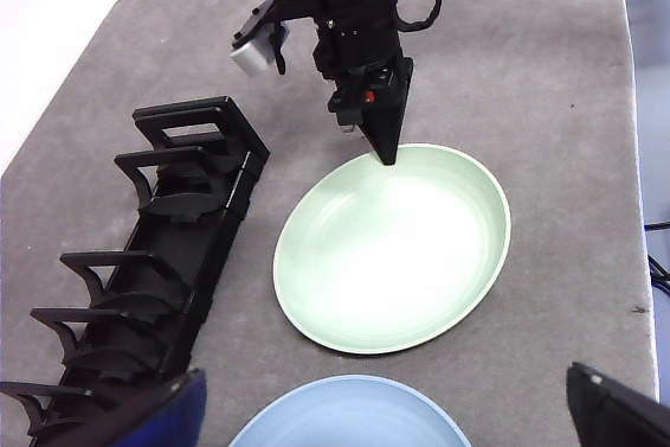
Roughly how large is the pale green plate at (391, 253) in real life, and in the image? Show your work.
Physical size ~ 20.1 cm
Opposite edges: (280, 305), (503, 193)
Size in the image = sqrt((503 - 280)**2 + (305 - 193)**2) = 250 px
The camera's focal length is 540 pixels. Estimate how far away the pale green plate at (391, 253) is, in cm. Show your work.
Distance from the camera = focal length * physical size / size in the image = 540 * 20.1 / 250 = 43.4 cm
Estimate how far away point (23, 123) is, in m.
0.762
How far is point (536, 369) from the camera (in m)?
0.363
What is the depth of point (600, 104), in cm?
46.1
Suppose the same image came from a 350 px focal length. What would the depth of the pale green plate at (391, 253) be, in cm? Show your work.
Distance from the camera = focal length * physical size / size in the image = 350 * 20.1 / 250 = 28.1 cm
